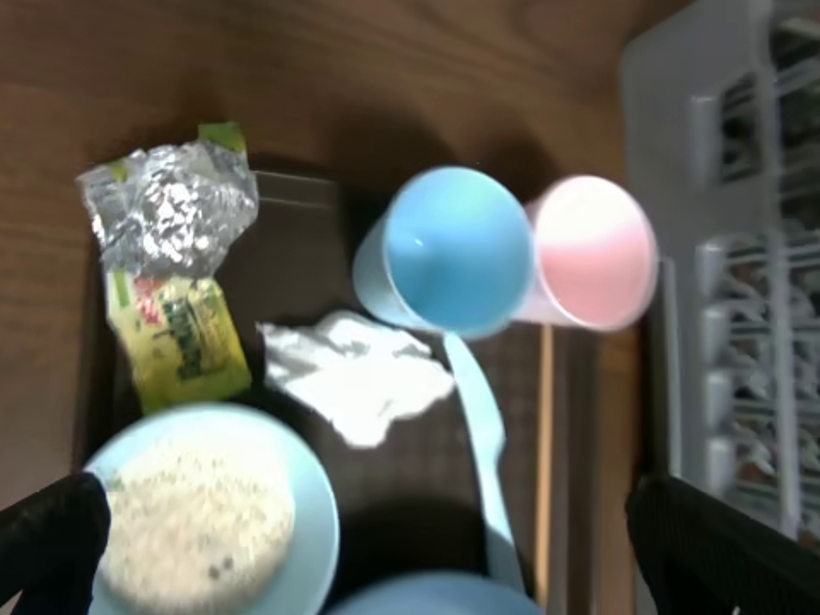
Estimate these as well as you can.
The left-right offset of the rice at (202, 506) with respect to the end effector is 3.2 inches to the left.
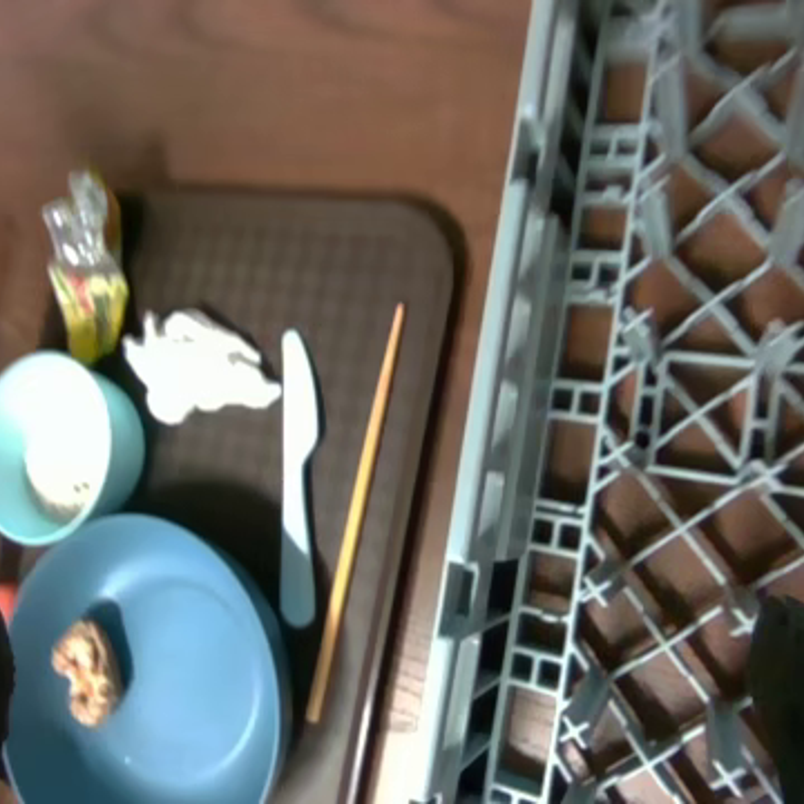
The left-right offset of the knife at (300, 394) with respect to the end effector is 2.1 inches to the left.
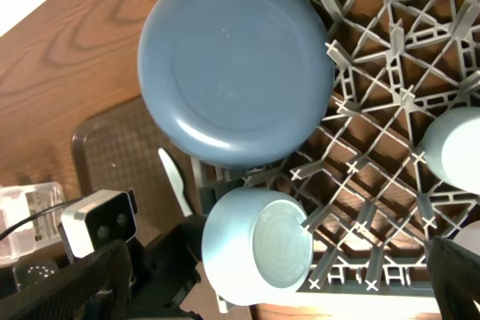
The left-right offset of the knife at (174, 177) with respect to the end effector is 6.5 inches to the left.
